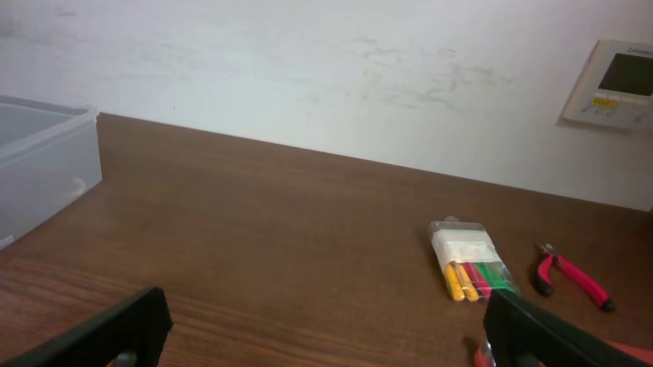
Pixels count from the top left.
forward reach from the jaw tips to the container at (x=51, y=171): 9.6 inches.
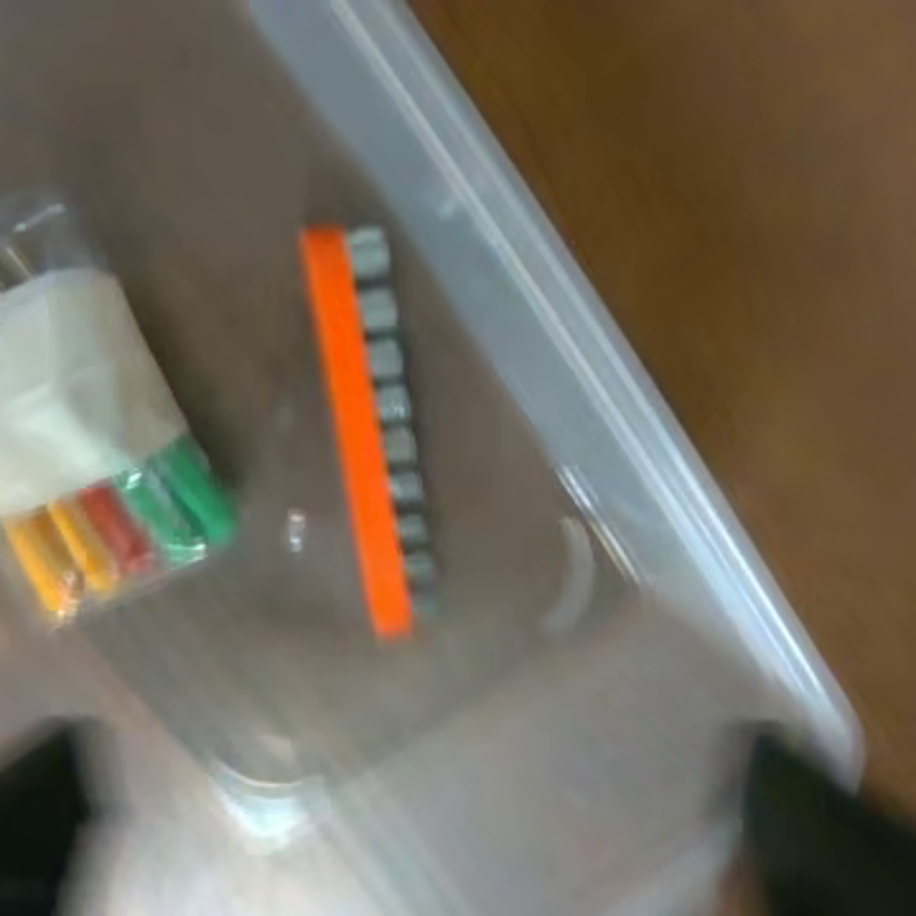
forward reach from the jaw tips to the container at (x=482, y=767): 5.7 inches.
